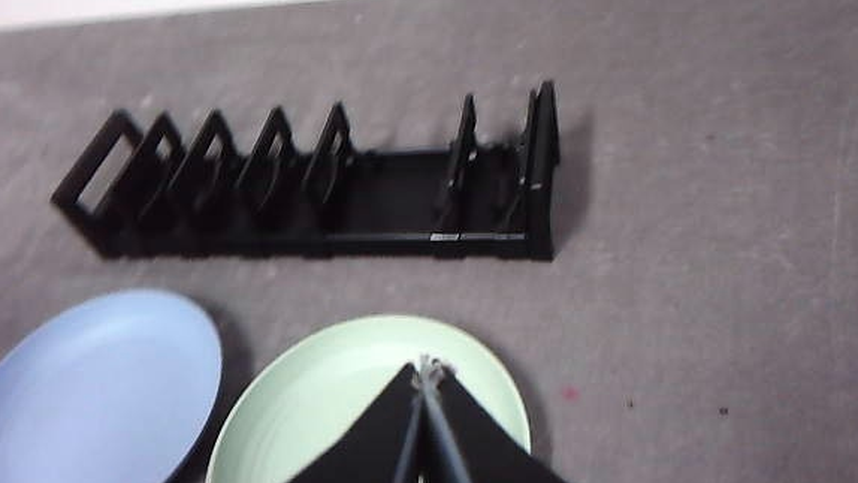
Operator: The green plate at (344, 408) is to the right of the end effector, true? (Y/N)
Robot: N
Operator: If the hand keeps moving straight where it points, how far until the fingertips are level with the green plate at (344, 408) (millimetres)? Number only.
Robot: 277
